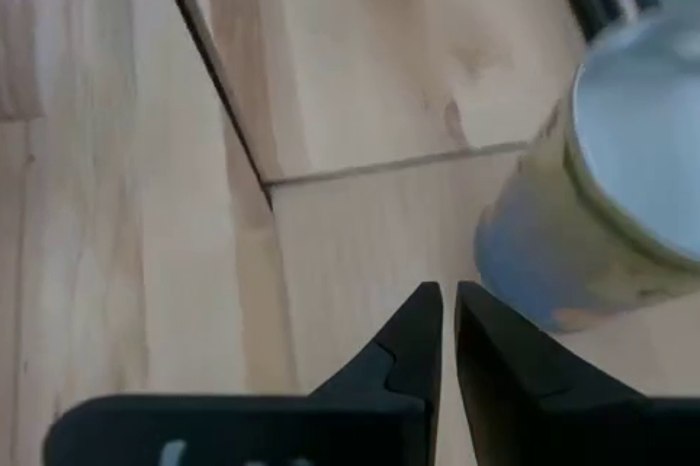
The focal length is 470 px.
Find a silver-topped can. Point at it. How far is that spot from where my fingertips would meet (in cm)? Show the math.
Where the fingertips would meet: at (449, 305), depth ~ 10.9 cm
Silver-topped can: at (684, 185), depth ~ 10.5 cm
Ahead = object depth - fingertip depth = 10.5 - 10.9 = -0.4 cm
Right of the fingertips ~ 5.2 cm
Down from the fingertips ~ -2.7 cm
Straight-line distance = sqrt(ahead**2 + right**2 + down**2) = sqrt((-0.4)**2 + 5.2**2 + (-2.7)**2) = 5.9 cm
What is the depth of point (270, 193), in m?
0.198
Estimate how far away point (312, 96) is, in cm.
27.1
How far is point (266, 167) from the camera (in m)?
0.252
